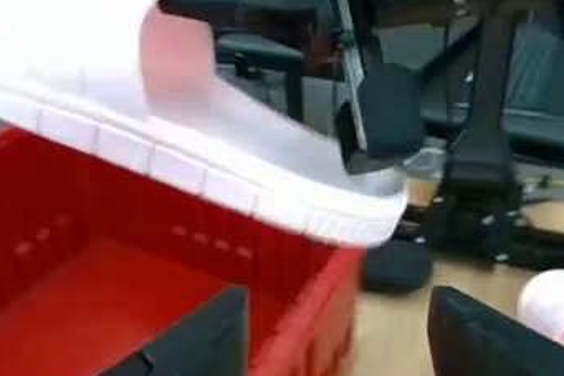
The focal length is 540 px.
**Which horizontal and vertical shift centers the end effector on the pink slide at (80,65)? (in centimeters)**
9.3 cm left, 4.1 cm up

**Please estimate how far the pink slide at (80,65) lies ahead of the gripper tips along its pointing axis. (in centimeters)**
11.7 cm

